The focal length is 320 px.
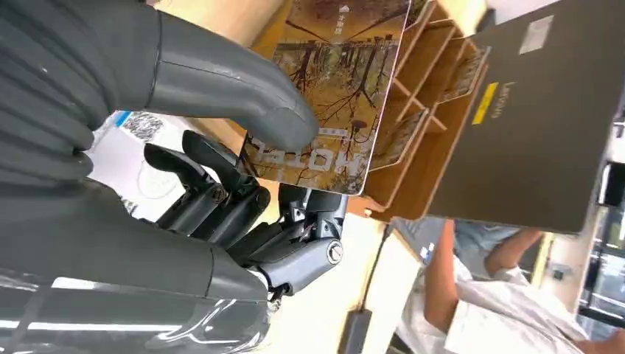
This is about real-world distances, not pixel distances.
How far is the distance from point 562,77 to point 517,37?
0.13m

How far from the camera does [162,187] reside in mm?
231

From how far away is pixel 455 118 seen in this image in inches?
12.34

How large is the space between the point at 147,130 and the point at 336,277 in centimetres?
32.5

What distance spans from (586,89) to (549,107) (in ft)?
0.11

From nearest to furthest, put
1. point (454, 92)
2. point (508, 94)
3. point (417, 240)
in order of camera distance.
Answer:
1. point (454, 92)
2. point (508, 94)
3. point (417, 240)

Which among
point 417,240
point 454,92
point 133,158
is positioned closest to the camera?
point 133,158

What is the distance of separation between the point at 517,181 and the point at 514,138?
0.209ft

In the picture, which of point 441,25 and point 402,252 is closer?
point 441,25

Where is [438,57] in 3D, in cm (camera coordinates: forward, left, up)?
(30.7, -12.1, 11.8)

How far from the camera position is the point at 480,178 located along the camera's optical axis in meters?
0.37

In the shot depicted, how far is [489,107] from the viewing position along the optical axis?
16.92 inches

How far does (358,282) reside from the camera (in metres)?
0.50

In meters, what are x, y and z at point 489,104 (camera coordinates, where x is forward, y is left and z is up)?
(0.433, -0.242, 0.103)

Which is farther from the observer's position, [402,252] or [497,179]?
[402,252]

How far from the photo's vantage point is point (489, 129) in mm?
407

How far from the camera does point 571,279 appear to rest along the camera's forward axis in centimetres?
256.3

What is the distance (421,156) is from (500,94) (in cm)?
20.7

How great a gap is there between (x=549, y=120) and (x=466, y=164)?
9.7 centimetres

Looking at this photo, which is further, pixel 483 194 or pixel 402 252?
pixel 402 252

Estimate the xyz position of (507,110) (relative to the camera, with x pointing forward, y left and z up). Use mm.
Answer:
(403, -248, 88)

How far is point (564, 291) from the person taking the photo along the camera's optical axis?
2594mm

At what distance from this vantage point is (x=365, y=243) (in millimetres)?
495
